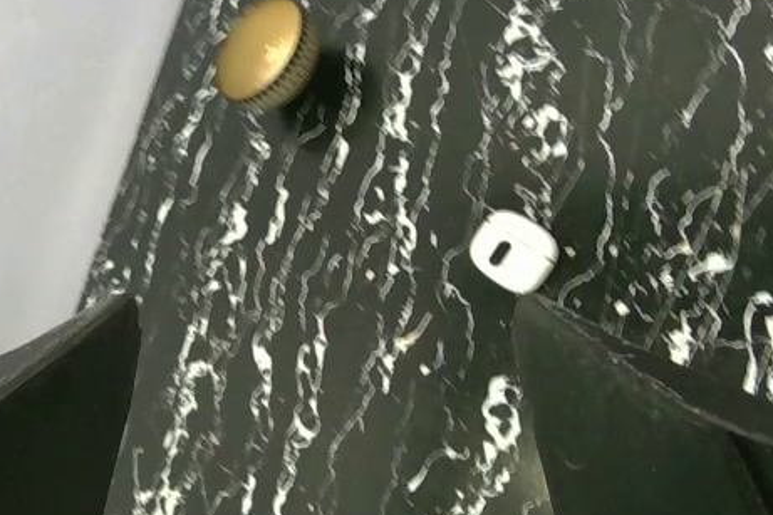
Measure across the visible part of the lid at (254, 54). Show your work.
Physical span ≈ 10.4 cm
Edges: (226, 94), (292, 1)
Apparent span = √((292 - 226)² + (94 - 1)²) = 114 px
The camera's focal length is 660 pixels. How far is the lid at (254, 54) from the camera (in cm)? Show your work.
Distance = focal length · physical span / apparent span = 660 · 10.4 / 114 = 60.2 cm
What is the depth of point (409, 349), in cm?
46.7
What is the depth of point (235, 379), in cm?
56.5
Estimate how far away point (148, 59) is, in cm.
84.6
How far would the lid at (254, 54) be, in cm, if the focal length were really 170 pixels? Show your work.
Distance = focal length · physical span / apparent span = 170 · 10.4 / 114 = 15.5 cm
